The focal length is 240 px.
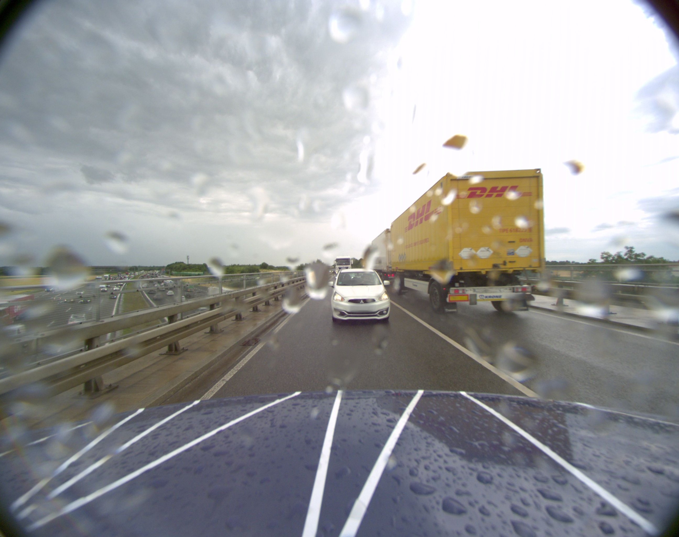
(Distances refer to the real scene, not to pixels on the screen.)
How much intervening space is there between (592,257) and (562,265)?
59 centimetres

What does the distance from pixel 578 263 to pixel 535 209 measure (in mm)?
1294

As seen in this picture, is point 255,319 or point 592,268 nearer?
point 592,268

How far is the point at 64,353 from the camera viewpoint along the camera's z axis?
97.7 inches

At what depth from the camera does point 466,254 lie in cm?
537

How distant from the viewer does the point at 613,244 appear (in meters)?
4.37

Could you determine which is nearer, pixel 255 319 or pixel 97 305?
pixel 97 305

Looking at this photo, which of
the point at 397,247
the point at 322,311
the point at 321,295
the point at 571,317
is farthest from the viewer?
the point at 321,295

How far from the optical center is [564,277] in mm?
4312

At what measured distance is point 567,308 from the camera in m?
4.68

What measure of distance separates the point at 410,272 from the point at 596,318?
590 cm

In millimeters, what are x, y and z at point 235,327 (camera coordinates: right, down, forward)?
(-2881, 1533, 6490)

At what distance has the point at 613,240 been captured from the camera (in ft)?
14.3

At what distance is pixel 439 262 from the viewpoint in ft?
22.7

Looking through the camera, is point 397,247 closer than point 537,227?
No

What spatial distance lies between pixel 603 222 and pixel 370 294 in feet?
16.3

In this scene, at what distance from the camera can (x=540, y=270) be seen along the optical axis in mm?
4330

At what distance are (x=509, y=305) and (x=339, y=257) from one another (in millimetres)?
33184

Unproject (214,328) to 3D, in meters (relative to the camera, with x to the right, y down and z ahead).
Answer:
(-2.63, 1.21, 4.98)

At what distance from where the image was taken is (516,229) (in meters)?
4.26

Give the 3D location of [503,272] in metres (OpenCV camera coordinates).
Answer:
(2.85, 0.03, 4.20)

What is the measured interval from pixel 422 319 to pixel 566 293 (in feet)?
11.2

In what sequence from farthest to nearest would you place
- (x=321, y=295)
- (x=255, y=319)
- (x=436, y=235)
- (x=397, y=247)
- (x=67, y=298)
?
(x=321, y=295) > (x=397, y=247) > (x=255, y=319) > (x=436, y=235) > (x=67, y=298)
